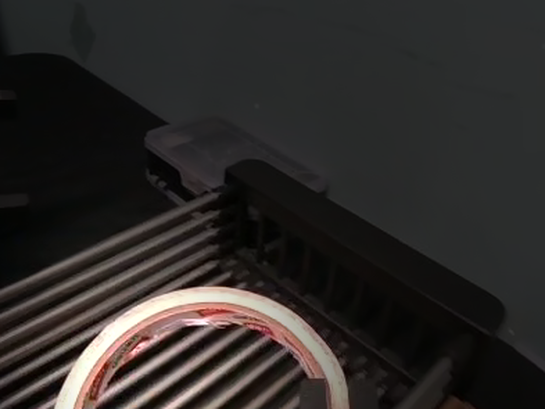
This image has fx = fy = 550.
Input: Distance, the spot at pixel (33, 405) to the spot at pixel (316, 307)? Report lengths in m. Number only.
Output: 0.185
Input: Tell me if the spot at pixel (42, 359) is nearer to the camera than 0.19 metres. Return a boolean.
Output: False
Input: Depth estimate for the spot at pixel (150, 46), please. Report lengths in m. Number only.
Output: 0.643
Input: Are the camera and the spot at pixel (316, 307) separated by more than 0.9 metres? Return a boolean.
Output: False
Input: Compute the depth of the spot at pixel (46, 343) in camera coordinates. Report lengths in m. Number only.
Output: 0.341
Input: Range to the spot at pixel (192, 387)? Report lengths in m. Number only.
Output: 0.331
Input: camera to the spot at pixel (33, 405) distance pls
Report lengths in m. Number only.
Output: 0.322
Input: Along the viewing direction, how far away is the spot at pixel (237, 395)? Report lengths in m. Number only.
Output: 0.333
